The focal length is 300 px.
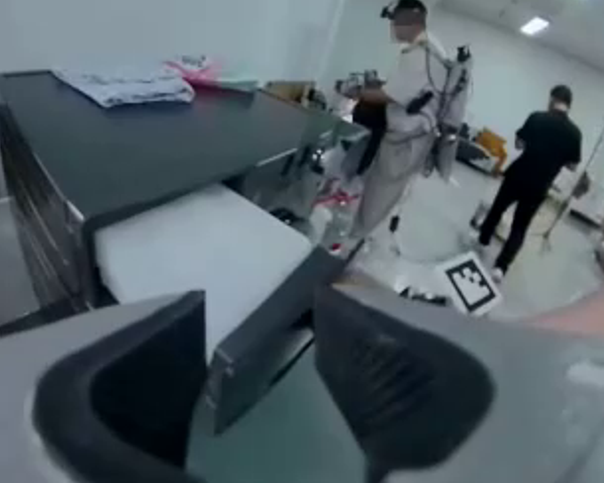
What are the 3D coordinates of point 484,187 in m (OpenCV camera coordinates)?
(2.902, -0.698, 4.493)

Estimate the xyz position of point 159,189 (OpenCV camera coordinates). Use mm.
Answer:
(-143, -47, 277)

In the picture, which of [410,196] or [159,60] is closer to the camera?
[159,60]

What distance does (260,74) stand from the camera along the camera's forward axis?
140.8cm

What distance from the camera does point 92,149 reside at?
0.917 feet

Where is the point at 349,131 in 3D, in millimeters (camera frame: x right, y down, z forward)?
(318, -677, 1811)

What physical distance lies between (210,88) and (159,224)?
461mm

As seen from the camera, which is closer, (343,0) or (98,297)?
(98,297)

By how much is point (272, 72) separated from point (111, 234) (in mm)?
1571

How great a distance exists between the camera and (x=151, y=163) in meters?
0.303

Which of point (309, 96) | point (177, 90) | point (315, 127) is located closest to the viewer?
point (177, 90)

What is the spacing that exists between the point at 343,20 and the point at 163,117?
2.350 m

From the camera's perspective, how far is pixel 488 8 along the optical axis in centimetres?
383.9

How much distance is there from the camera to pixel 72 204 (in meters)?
0.218

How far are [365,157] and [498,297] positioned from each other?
200.1 centimetres

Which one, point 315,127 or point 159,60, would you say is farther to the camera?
point 159,60

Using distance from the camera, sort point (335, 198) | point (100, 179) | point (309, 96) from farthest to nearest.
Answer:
point (309, 96) → point (335, 198) → point (100, 179)

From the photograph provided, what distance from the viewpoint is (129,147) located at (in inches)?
12.21

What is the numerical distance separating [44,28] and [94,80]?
430mm

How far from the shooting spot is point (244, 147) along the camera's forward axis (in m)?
0.414

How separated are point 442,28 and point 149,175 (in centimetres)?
638.1

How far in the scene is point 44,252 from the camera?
36.3 cm

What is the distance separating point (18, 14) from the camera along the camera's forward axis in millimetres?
387
